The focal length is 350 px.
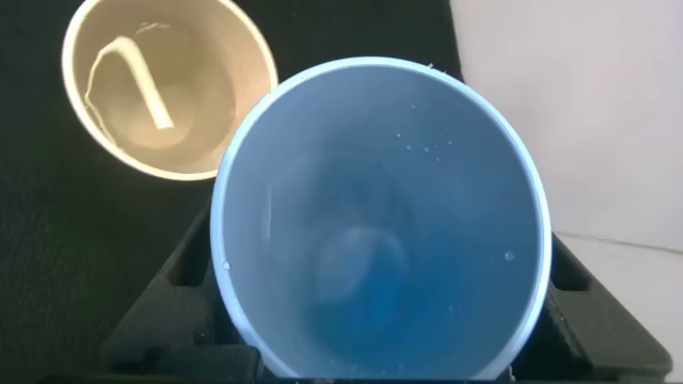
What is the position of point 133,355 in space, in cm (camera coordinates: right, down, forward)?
(-3.7, 2.9, 6.3)

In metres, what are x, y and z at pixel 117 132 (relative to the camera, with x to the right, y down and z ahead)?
(-0.125, -0.036, 0.195)

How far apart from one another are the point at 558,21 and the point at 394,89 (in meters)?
0.352

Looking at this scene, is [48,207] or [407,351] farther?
[48,207]

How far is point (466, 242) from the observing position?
10.0 cm

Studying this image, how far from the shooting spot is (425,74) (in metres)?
0.082

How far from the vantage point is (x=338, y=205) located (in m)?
0.124

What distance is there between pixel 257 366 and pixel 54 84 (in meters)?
0.213

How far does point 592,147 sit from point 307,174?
1.224ft

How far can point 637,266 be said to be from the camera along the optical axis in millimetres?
372

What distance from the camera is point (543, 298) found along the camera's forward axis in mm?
72

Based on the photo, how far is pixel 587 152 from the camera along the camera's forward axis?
1.192 feet

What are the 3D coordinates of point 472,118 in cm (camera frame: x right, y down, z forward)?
(3.3, -1.9, 8.5)

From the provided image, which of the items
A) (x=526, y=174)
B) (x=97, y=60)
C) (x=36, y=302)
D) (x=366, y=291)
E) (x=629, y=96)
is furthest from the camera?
(x=629, y=96)

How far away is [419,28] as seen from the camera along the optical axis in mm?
362

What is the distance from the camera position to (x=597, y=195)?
373mm

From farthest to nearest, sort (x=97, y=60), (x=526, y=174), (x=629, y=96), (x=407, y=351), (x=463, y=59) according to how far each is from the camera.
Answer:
(x=463, y=59) > (x=629, y=96) > (x=97, y=60) > (x=407, y=351) > (x=526, y=174)

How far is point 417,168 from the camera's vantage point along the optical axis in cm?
10.9

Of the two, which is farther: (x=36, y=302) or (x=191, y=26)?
(x=36, y=302)

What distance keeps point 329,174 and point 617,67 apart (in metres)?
0.354

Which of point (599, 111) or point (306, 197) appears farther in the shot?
point (599, 111)

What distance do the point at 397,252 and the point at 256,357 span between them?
75mm

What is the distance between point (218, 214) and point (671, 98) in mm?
408
